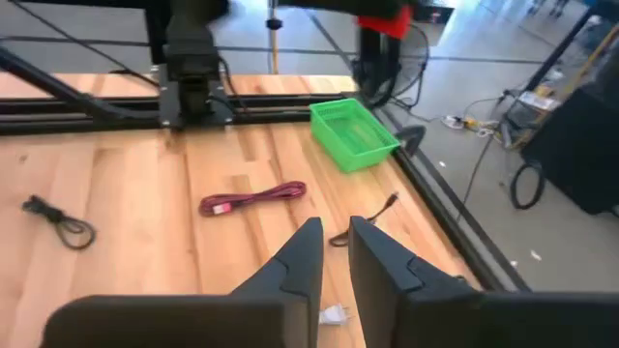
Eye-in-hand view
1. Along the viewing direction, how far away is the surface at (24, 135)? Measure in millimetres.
I'd say 492 mm.
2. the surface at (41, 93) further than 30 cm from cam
Yes
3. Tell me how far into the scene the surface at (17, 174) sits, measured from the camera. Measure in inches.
Approximately 17.4 in.
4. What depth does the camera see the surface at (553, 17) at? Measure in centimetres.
Maybe 515.6 cm.
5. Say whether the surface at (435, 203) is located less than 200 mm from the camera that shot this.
No
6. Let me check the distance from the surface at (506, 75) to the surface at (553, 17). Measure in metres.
~3.080 m
